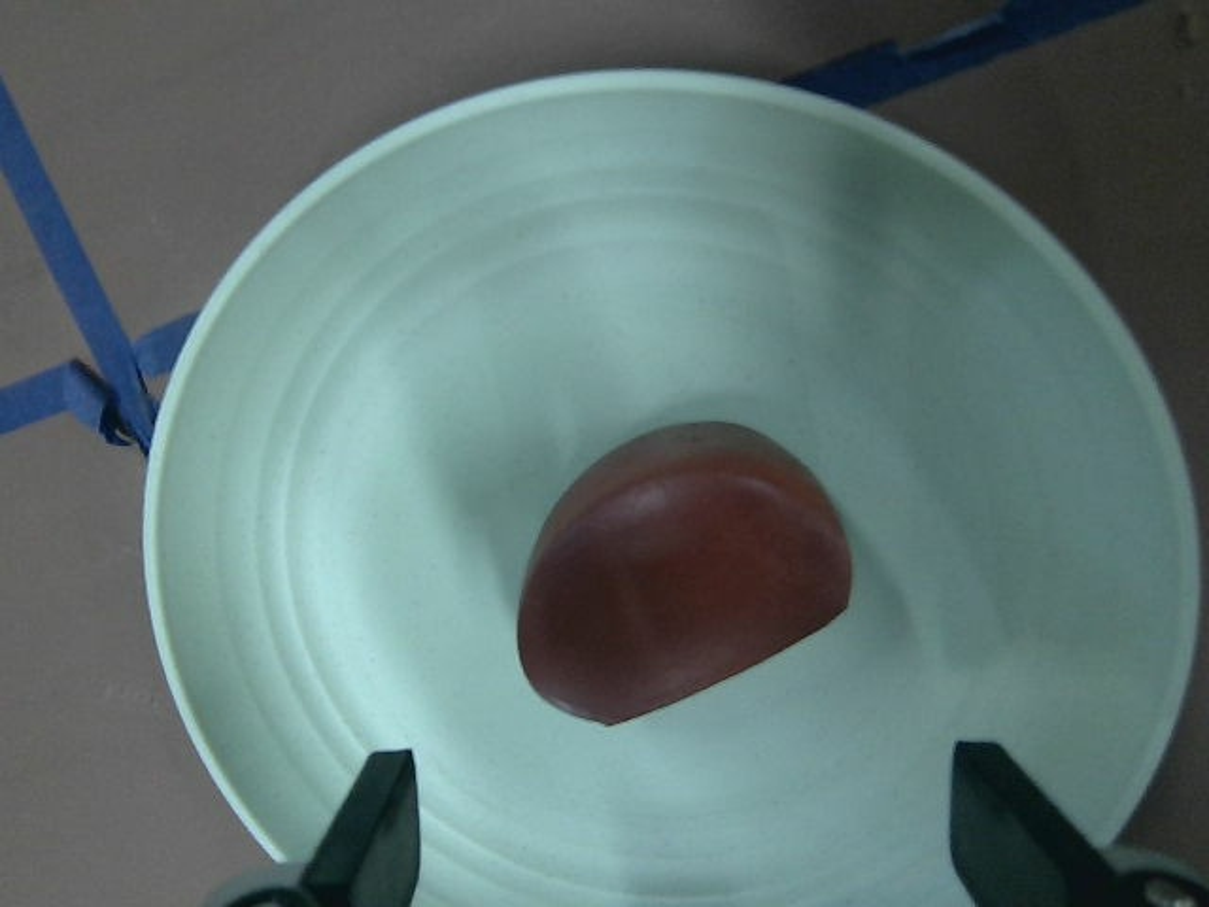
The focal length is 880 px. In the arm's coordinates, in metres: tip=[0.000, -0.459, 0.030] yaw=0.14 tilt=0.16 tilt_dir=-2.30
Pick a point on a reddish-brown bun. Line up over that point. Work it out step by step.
Reddish-brown bun: pixel (686, 565)
Going straight down, the gripper lands at: (685, 681)
Error right in the picture ≈ 0.002 m
Error up in the picture ≈ 0.040 m
Picture right, in the arm's axes = (cos(yaw), sin(yaw)) = (cos(0.14), sin(0.14)) = (0.990, 0.140)
Picture up, in the arm's axes = (-sin(yaw), cos(yaw)) = (-0.140, 0.990)
Move = error right * picture right + error up * picture up = 0.002 * (0.990, 0.140) + 0.040 * (-0.140, 0.990) = (-0.004, 0.040) m
New position = tip + move = (0.000, -0.459) + (-0.004, 0.040) = (-0.004, -0.419) m
Distance to move = sqrt((-0.004)^2 + 0.040^2) = 0.040 m
Lined up before moving (within 0.02 m)? 0.040 >= 0.02, so no
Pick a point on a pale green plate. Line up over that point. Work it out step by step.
Pale green plate: pixel (378, 378)
Going straight down, the gripper lands at: (685, 681)
Error right in the picture ≈ -0.063 m
Error up in the picture ≈ 0.068 m
Picture right, in the arm's axes = (cos(yaw), sin(yaw)) = (cos(0.14), sin(0.14)) = (0.990, 0.140)
Picture up, in the arm's axes = (-sin(yaw), cos(yaw)) = (-0.140, 0.990)
Move = error right * picture right + error up * picture up = -0.063 * (0.990, 0.140) + 0.068 * (-0.140, 0.990) = (-0.072, 0.059) m
New position = tip + move = (0.000, -0.459) + (-0.072, 0.059) = (-0.072, -0.400) m
Distance to move = sqrt((-0.072)^2 + 0.059^2) = 0.093 m
Lined up before moving (within 0.02 m)? 0.093 >= 0.02, so no
